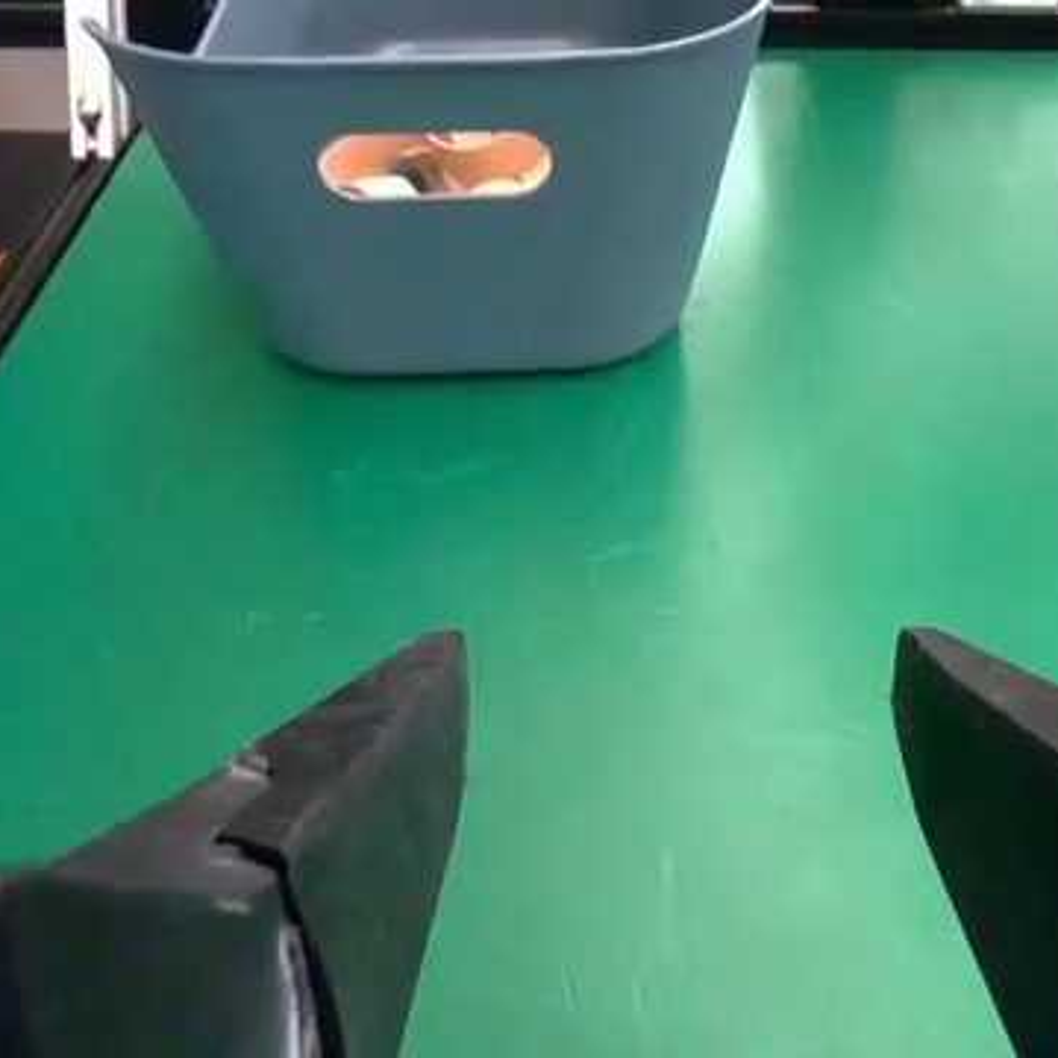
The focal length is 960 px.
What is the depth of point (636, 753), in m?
0.244
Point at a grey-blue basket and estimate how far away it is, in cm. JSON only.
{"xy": [536, 280], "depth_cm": 29.0}
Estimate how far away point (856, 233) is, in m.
0.384
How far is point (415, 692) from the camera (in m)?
0.086
